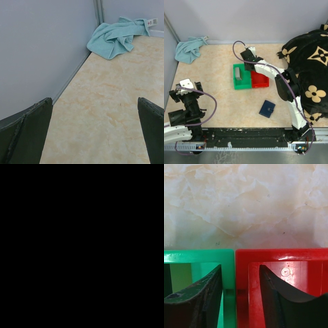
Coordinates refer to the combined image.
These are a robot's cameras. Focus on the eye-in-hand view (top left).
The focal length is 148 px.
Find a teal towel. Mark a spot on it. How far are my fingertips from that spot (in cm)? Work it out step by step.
Where the fingertips would meet: at (94, 101), depth ≈ 14.9 cm
Teal towel: at (118, 34), depth ≈ 63.9 cm
Forward = object depth − fingertip depth = 63.9 − 14.9 = 49.0 cm
Right of the fingertips ≈ 10.3 cm
Down from the fingertips ≈ -22.6 cm
Straight-line distance = √(forward² + right² + down²) = √(49.0² + 10.3² + (-22.6)²) = 54.9 cm
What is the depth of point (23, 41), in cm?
39.2
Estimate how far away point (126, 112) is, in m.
0.446
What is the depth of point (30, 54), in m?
0.423
